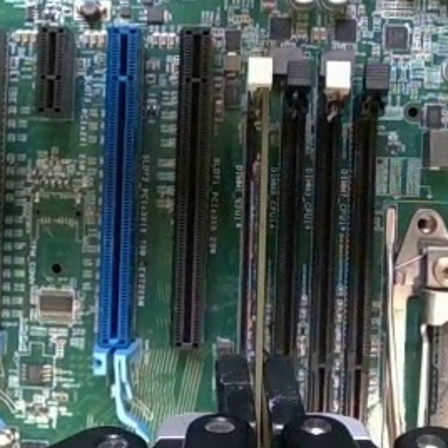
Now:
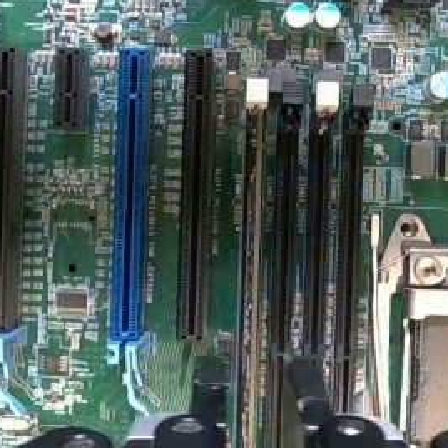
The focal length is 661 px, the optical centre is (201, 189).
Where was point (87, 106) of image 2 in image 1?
[73, 90]
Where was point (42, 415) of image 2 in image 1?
[24, 429]
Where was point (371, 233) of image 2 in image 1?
[386, 229]
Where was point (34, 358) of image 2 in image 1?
[15, 367]
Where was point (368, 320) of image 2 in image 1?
[382, 325]
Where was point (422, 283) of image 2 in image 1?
[441, 285]
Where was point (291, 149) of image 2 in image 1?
[297, 137]
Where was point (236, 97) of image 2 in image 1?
[237, 80]
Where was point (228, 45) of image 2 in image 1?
[227, 24]
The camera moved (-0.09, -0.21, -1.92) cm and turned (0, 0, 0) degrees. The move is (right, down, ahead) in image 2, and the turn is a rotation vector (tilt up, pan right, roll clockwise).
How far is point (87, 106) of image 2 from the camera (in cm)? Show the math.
In image 1: (73, 90)
Lens distortion: small
Without the rotation = (73, 90) rotated by (0, 0, 0) degrees = (73, 90)
Parallax in y = 90 - 106 = -16 px
Pixels from centre = 90 - 189 = -99 px
Depth = (focal length * move down - pixels from centre * move ahead) / parallax = (661 * (-0.21) - (-99) * (-1.92)) / (-16) = (-138.81 - 190.08) / (-16) = -328.89 / (-16) = 20.6 cm
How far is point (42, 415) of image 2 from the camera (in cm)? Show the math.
In image 1: (24, 429)
Lens distortion: small
Without the rotation = (24, 429) rotated by (0, 0, 0) degrees = (24, 429)
Parallax in x = 24 - 42 = -18 px
Pixels from centre = 24 - 201 = -177 px
Depth = (focal length * move right - pixels from centre * move ahead) / parallax = (661 * (-0.09) - (-177) * (-1.92)) / (-18) = (-59.49 - 339.84) / (-18) = -399.33 / (-18) = 22.2 cm
